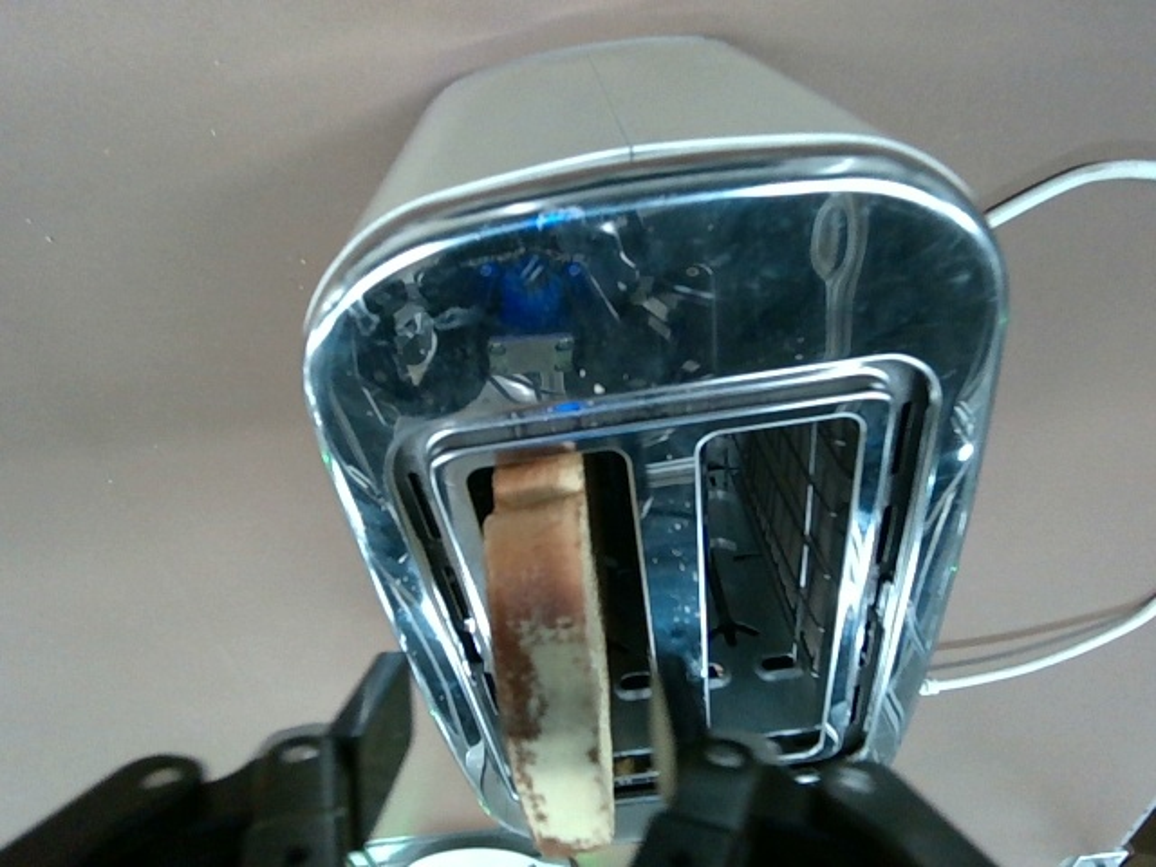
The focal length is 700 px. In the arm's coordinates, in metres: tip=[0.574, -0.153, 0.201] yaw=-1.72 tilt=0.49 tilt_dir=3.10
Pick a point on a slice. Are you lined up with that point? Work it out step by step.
Slice: at (535, 748)
Where the gripper would land: (536, 690)
Error right in the image ≈ -0.001 m
Error up in the image ≈ -0.003 m
Image right, in the arm's axes = (cos(yaw), sin(yaw)) = (cos(-1.72), sin(-1.72)) = (-0.149, -0.989)
Image up, in the arm's axes = (-sin(yaw), cos(yaw)) = (0.989, -0.149)
Move = error right × image right + error up × image up = -0.001 × (-0.149, -0.989) + (-0.003) × (0.989, -0.149) = (-0.003, 0.001) m
Target = tip + move = (0.574, -0.153) + (-0.003, 0.001) = (0.571, -0.152) m
Length of the move = √((-0.003)² + 0.001²) = 0.003 m
Lined up (within 0.02 m)? 0.003 < 0.02, so yes
